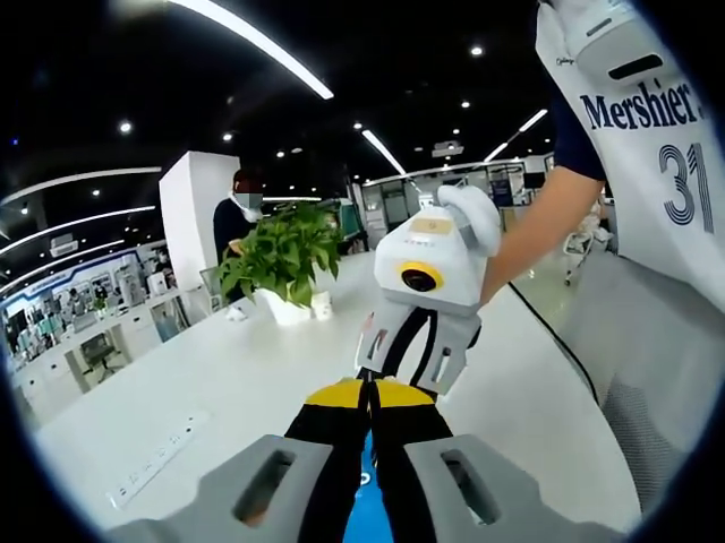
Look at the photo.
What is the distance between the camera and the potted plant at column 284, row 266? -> approx. 58.4cm
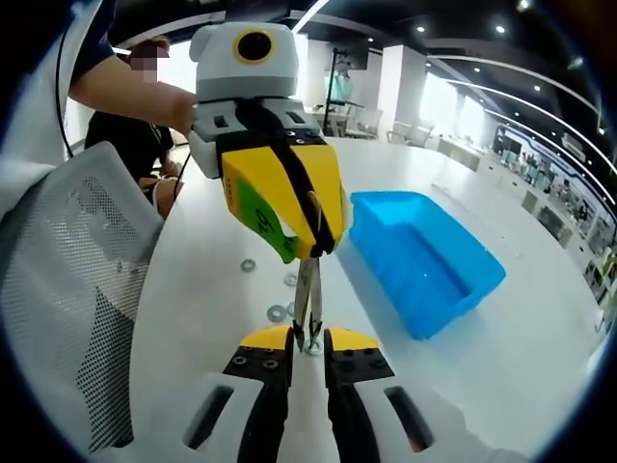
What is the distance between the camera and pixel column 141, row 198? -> approx. 20.7cm
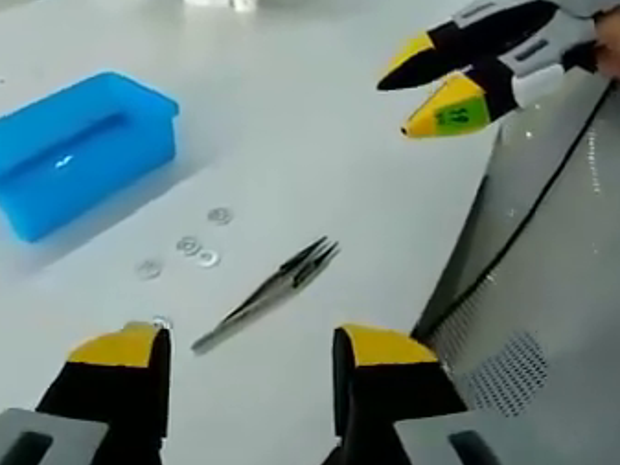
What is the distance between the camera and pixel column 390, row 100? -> approx. 44.1cm
